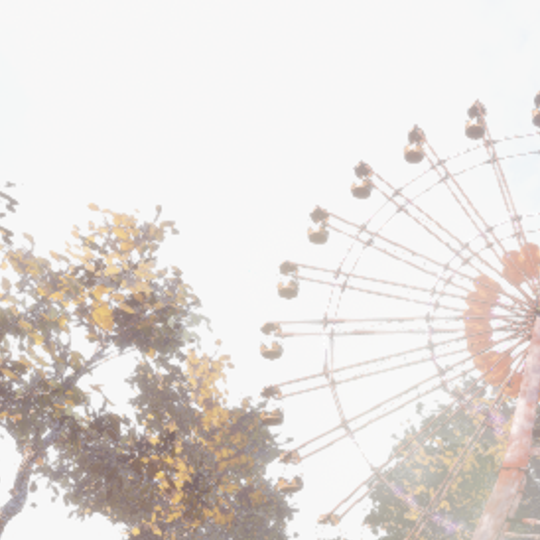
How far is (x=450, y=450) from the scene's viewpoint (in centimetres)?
4991

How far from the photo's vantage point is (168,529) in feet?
209

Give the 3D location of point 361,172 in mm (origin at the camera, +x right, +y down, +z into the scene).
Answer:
(8307, -7749, 56890)

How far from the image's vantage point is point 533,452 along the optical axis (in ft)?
132

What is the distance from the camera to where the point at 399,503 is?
48.9m

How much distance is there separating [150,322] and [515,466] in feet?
99.7

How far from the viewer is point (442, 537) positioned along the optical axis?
172 ft

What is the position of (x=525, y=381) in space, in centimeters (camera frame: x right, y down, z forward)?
(1665, 723, 3850)

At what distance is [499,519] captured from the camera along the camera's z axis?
33.3 meters

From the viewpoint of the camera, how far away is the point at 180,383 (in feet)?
256

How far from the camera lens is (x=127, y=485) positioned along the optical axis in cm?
5601

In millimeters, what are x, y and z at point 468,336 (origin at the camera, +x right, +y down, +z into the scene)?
(14220, 4811, 43511)

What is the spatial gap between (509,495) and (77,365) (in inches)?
1022

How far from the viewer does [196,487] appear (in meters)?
47.7

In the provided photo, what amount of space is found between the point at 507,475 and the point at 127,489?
3867cm
